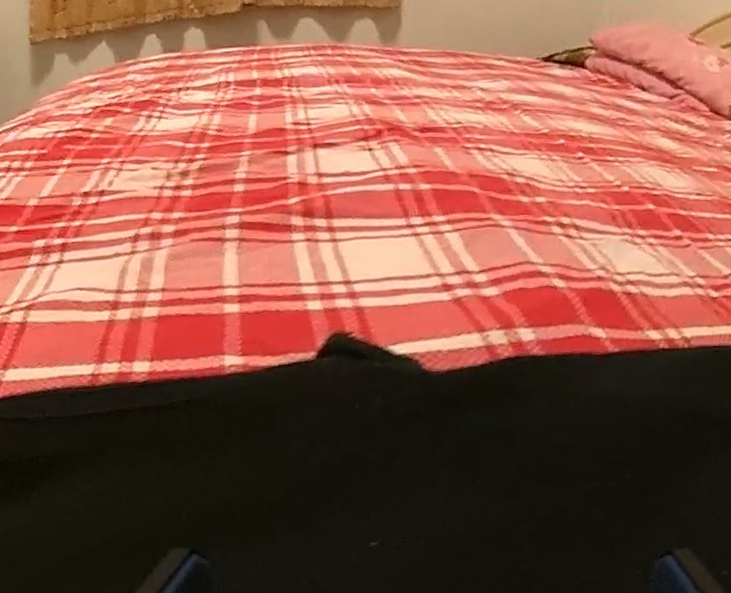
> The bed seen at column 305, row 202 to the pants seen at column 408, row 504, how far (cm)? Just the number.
23.1
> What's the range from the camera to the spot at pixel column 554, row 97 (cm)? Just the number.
78.7
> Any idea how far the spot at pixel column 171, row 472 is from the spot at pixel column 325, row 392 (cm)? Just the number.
5.5
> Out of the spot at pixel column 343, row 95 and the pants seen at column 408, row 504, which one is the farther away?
spot at pixel column 343, row 95
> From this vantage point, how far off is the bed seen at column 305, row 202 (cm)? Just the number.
33.0
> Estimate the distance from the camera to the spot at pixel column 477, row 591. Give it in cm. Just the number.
11.5
